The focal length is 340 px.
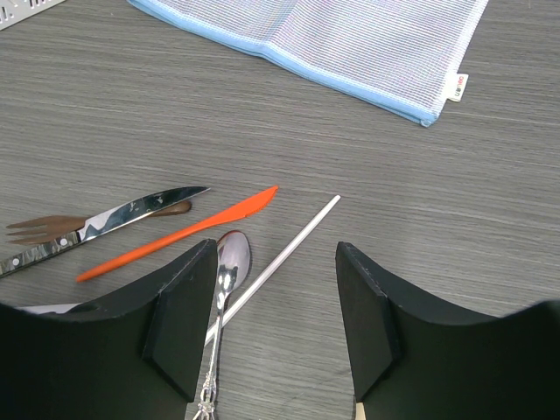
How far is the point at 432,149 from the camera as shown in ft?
0.96

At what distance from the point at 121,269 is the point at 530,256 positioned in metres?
0.34

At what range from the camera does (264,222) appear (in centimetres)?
29.0

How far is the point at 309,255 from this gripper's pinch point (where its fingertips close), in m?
0.14

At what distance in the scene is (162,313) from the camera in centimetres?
8.4

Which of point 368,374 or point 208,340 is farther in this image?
point 208,340

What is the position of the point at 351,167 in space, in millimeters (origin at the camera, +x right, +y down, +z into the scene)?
(60, -36, 294)

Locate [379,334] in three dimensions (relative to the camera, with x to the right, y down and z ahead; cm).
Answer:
(2.5, 3.2, 8.6)

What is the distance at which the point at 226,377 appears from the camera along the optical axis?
0.27 metres

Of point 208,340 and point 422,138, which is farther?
point 422,138

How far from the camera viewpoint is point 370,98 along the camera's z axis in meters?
0.30

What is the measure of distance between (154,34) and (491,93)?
0.32 m

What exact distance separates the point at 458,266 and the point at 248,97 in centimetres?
23.0

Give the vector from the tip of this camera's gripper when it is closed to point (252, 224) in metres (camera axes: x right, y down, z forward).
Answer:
(-0.022, -0.006, 0.141)

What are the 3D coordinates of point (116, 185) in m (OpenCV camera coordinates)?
(-0.148, -0.021, 0.307)

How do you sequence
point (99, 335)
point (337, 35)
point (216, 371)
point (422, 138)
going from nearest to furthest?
point (99, 335) → point (216, 371) → point (422, 138) → point (337, 35)

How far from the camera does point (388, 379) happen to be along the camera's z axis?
0.08 meters

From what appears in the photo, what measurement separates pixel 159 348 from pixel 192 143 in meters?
0.25

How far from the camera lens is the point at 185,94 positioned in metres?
0.32

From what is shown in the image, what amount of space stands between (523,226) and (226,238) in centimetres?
24.2

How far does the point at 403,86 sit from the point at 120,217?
27.1 centimetres

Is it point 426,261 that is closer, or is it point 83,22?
point 426,261

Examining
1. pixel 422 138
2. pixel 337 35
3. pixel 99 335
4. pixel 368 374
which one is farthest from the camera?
pixel 337 35

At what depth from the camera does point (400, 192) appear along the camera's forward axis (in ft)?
0.94

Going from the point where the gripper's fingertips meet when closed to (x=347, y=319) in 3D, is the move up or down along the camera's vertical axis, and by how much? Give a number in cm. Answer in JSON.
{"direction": "down", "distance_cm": 2.3}

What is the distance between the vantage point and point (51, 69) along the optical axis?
33.8 centimetres

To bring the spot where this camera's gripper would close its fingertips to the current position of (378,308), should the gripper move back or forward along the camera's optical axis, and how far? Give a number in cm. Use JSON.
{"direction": "back", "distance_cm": 6.3}
